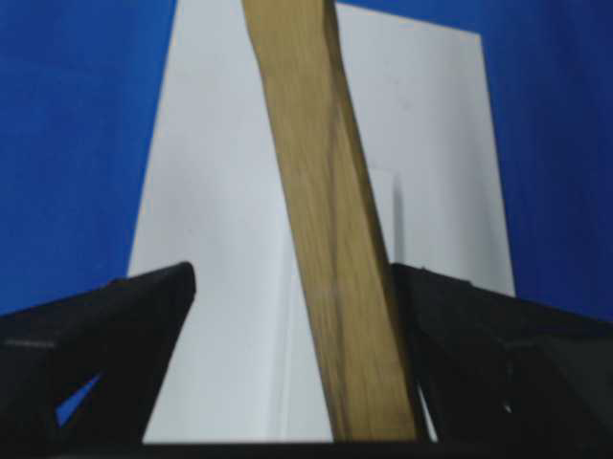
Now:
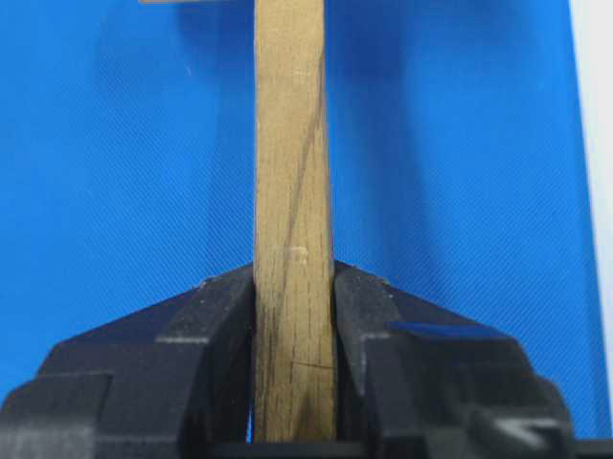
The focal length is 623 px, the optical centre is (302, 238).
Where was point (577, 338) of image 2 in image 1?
out of view
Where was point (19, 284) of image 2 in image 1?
out of view
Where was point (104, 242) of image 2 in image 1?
out of view
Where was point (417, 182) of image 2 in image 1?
out of view
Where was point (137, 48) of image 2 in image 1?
out of view
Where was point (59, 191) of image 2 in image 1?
out of view
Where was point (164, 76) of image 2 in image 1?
out of view
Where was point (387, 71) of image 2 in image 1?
out of view
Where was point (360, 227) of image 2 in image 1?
out of view
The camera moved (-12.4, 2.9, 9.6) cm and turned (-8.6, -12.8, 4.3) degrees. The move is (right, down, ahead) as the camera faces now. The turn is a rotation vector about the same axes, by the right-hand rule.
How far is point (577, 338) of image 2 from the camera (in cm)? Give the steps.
Same point in image 1: out of view, so can't triangulate
Estimated depth ≈ 20.5 cm
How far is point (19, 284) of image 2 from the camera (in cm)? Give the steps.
Same point in image 1: out of view, so can't triangulate
Estimated depth ≈ 21.3 cm
